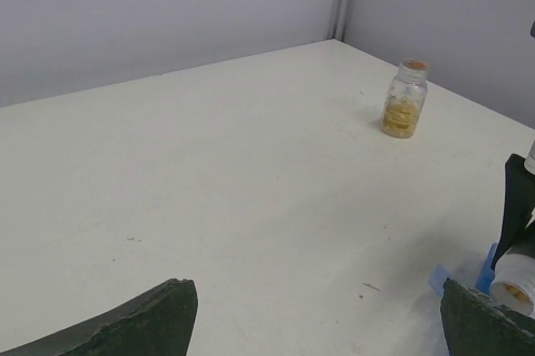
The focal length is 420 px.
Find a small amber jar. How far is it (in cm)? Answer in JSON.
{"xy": [407, 91], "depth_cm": 55.1}
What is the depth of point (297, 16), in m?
0.799
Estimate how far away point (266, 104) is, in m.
0.603
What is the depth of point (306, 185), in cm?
47.2
